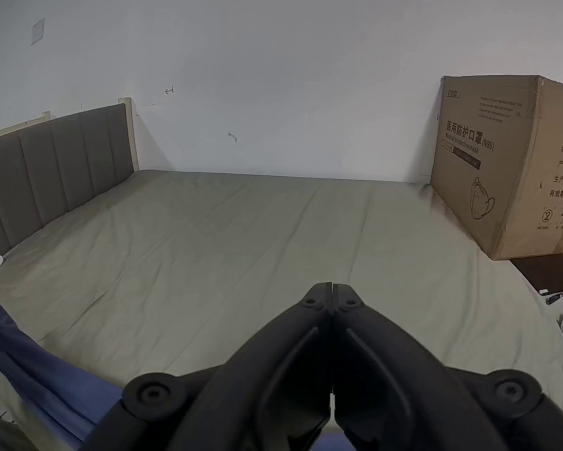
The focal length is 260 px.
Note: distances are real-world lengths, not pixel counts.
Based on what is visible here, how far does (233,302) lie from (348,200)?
575 millimetres

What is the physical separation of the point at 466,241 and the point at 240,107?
3.357 ft

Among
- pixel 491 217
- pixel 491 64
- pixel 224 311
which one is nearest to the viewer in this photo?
pixel 224 311

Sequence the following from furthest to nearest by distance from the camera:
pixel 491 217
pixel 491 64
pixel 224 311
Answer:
pixel 491 64 > pixel 491 217 > pixel 224 311

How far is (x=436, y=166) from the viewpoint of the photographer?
976 millimetres

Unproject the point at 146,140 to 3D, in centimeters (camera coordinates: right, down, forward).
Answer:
(-73.7, -41.0, 122.8)

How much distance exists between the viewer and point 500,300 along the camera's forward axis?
41.9 cm

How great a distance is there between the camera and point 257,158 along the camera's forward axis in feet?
3.800

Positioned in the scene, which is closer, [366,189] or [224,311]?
[224,311]

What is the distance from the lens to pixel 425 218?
0.766 meters

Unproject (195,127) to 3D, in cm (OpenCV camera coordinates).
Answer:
(-42.7, -44.7, 114.2)

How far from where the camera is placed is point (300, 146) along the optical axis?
1.092 m

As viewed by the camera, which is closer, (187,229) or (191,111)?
(187,229)

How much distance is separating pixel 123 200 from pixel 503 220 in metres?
1.288

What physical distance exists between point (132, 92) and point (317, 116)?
0.988 m

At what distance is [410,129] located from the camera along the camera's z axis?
37.66 inches

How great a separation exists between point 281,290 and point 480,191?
2.103 ft

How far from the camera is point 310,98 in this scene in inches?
38.62

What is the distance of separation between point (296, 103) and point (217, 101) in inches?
14.41

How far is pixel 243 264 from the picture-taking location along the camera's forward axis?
612 mm

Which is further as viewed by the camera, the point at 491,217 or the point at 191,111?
the point at 191,111

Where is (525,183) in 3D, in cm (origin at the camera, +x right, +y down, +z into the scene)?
(57.9, -7.4, 42.3)

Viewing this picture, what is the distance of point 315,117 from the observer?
101.6 centimetres
